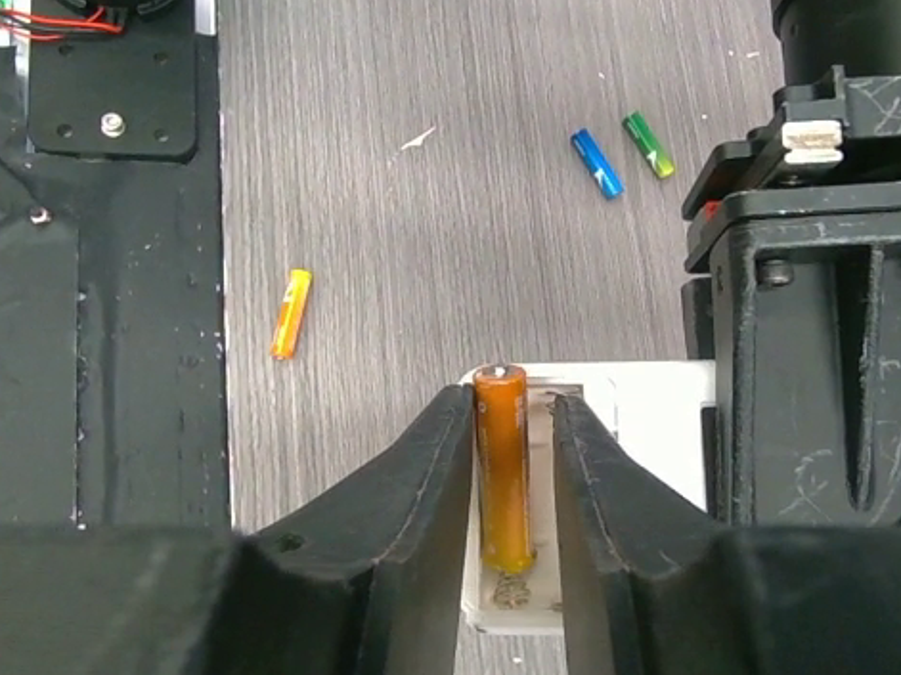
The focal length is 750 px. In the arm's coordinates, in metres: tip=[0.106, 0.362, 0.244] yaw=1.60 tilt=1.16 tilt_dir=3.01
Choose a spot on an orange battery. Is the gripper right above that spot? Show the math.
Orange battery: at (507, 551)
Where the gripper would land: (511, 403)
Gap right in the picture ≈ 0.002 m
Gap up in the picture ≈ -0.029 m
Picture right, in the arm's axes = (cos(yaw), sin(yaw)) = (cos(1.60), sin(1.60)) = (-0.029, 1.000)
Picture up, in the arm's axes = (-sin(yaw), cos(yaw)) = (-1.000, -0.029)
Move = gap right × picture right + gap up × picture up = 0.002 × (-0.029, 1.000) + (-0.029) × (-1.000, -0.029) = (0.029, 0.003) m
Goal = tip + move = (0.106, 0.362) + (0.029, 0.003) = (0.135, 0.365) m
Distance to move = √(0.029² + 0.003²) = 0.029 m
Lined up (within 0.02 m)? 0.029 ≥ 0.02, so no
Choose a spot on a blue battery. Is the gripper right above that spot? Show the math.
Blue battery: at (595, 161)
Where the gripper would land: (511, 403)
Gap right in the picture ≈ 0.121 m
Gap up in the picture ≈ 0.173 m
Picture right, in the arm's axes = (cos(yaw), sin(yaw)) = (cos(1.60), sin(1.60)) = (-0.029, 1.000)
Picture up, in the arm's axes = (-sin(yaw), cos(yaw)) = (-1.000, -0.029)
Move = gap right × picture right + gap up × picture up = 0.121 × (-0.029, 1.000) + 0.173 × (-1.000, -0.029) = (-0.177, 0.116) m
Goal = tip + move = (0.106, 0.362) + (-0.177, 0.116) = (-0.071, 0.478) m
Distance to move = √((-0.177)² + 0.116²) = 0.212 m
Lined up (within 0.02 m)? 0.212 ≥ 0.02, so no
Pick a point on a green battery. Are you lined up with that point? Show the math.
Green battery: at (657, 155)
Where the gripper would land: (511, 403)
Gap right in the picture ≈ 0.160 m
Gap up in the picture ≈ 0.182 m
Picture right, in the arm's axes = (cos(yaw), sin(yaw)) = (cos(1.60), sin(1.60)) = (-0.029, 1.000)
Picture up, in the arm's axes = (-sin(yaw), cos(yaw)) = (-1.000, -0.029)
Move = gap right × picture right + gap up × picture up = 0.160 × (-0.029, 1.000) + 0.182 × (-1.000, -0.029) = (-0.187, 0.155) m
Goal = tip + move = (0.106, 0.362) + (-0.187, 0.155) = (-0.081, 0.517) m
Distance to move = √((-0.187)² + 0.155²) = 0.243 m
Lined up (within 0.02 m)? 0.243 ≥ 0.02, so no
